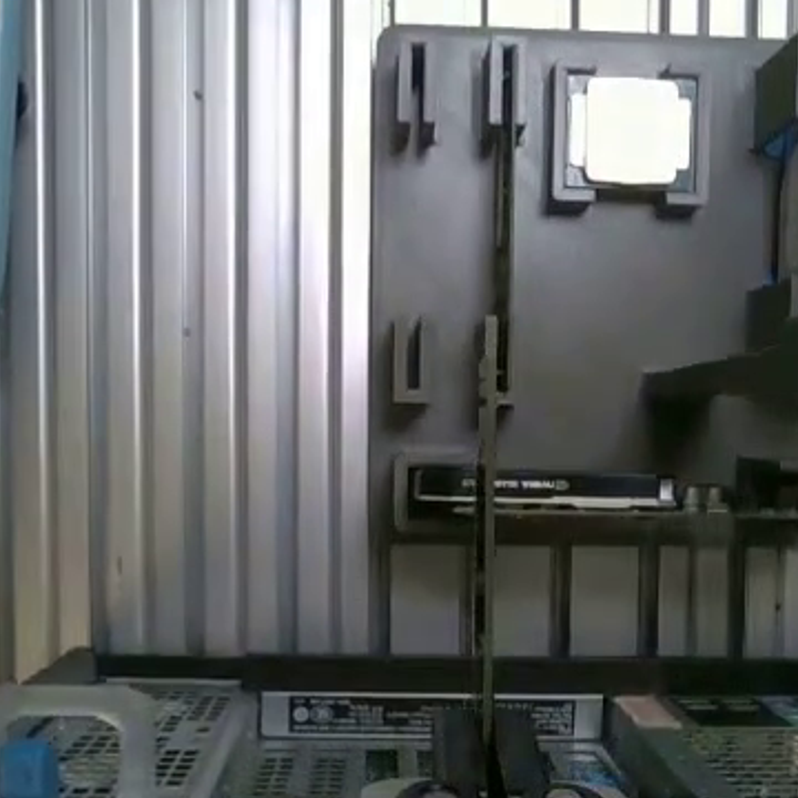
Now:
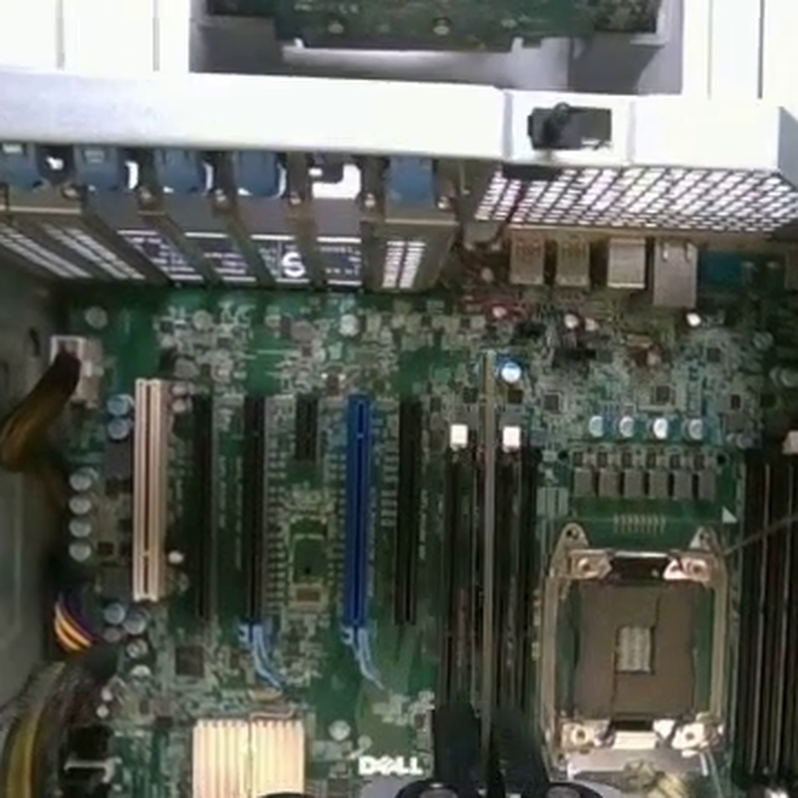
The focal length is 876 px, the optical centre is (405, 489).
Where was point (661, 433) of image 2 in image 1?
out of view
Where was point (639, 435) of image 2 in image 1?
out of view
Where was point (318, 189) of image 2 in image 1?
out of view
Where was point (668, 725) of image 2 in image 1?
out of view
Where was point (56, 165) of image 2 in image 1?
out of view
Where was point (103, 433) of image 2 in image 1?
out of view
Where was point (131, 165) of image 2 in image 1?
out of view
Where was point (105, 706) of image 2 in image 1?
out of view
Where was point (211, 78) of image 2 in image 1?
out of view
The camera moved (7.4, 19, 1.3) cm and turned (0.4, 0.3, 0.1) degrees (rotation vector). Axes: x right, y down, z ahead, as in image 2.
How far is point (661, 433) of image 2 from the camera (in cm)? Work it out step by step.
Match in image 1: out of view, so can't triangulate
Depth ≈ 35.2 cm
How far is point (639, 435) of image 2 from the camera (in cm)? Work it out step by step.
Match in image 1: out of view, so can't triangulate
Depth ≈ 35.9 cm
